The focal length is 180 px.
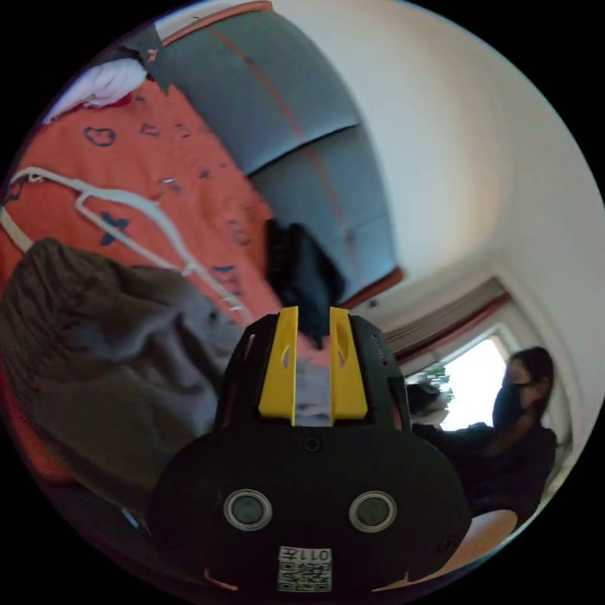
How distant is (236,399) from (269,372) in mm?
19

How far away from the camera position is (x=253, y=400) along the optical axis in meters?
0.07

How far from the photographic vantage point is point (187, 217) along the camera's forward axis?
244mm

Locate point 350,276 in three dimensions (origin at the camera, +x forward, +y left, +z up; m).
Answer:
(1.207, -0.315, 0.223)

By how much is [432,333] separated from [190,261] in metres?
2.41

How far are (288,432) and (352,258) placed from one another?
3.835ft

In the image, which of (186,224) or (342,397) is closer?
(342,397)

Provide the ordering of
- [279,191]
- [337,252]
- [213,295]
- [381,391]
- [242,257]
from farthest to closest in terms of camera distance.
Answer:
1. [337,252]
2. [279,191]
3. [242,257]
4. [213,295]
5. [381,391]

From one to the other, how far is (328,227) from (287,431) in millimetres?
1003

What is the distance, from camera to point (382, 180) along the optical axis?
31.21 inches

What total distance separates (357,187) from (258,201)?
52.8 cm

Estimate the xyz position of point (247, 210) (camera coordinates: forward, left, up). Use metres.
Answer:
(0.520, 0.190, 0.321)

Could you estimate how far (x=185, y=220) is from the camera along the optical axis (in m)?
0.24

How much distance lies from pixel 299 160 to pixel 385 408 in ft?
3.04

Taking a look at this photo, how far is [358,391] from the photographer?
0.225ft

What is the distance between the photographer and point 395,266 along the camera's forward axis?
130.4 cm

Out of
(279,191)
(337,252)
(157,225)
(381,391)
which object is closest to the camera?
(381,391)

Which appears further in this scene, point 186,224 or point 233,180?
point 233,180

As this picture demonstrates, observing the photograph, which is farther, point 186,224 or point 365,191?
point 365,191

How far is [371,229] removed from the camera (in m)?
1.00

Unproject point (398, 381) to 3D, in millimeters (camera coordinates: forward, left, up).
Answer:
(70, -42, -33)

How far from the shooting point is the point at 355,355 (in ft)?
0.28

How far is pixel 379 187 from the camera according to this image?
2.685ft
